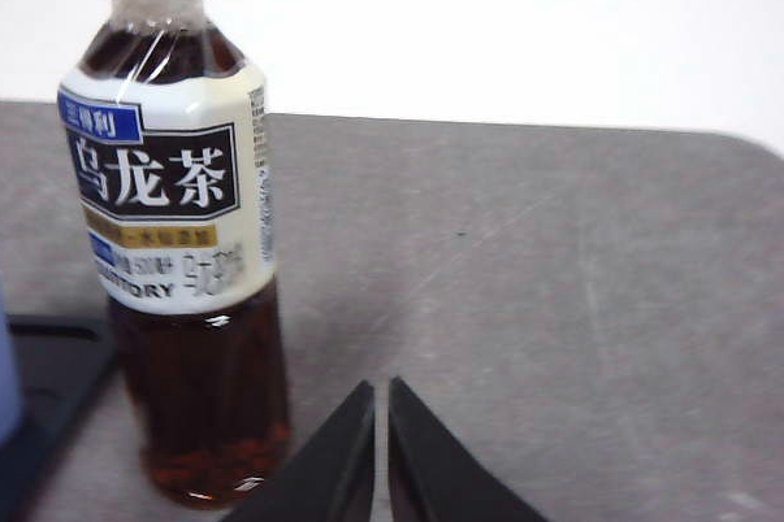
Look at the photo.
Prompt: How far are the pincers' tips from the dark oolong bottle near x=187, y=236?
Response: 10.6 centimeters.

